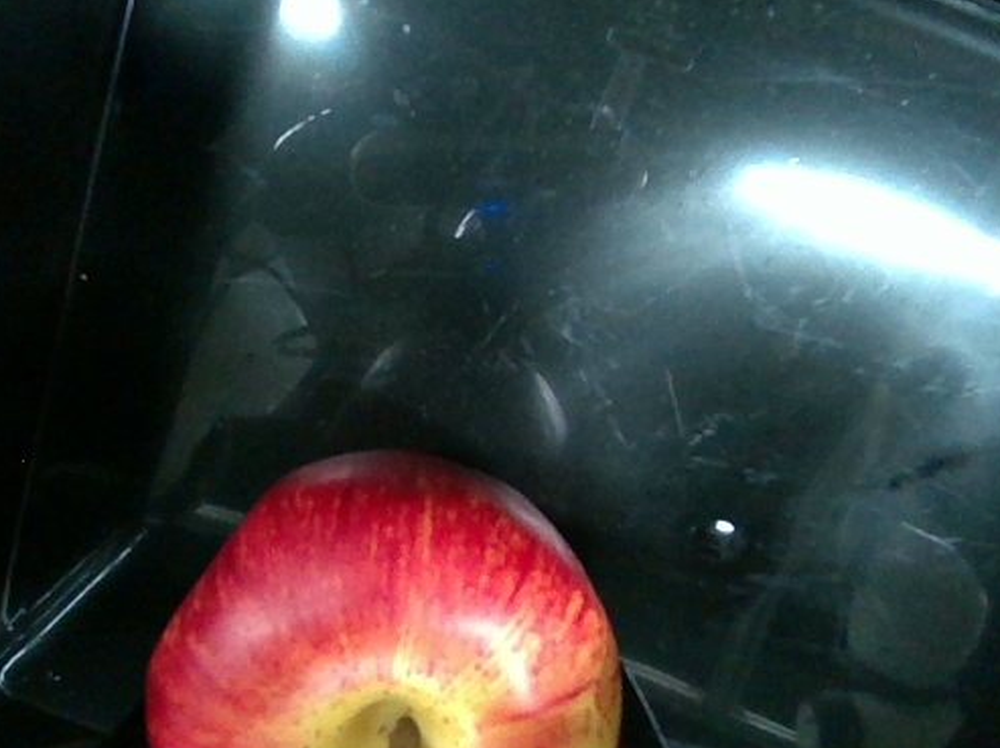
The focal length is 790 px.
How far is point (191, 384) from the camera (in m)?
0.168
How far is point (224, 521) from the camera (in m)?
0.178
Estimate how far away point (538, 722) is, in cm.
11.3
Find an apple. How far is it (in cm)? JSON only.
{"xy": [386, 684], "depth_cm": 10.9}
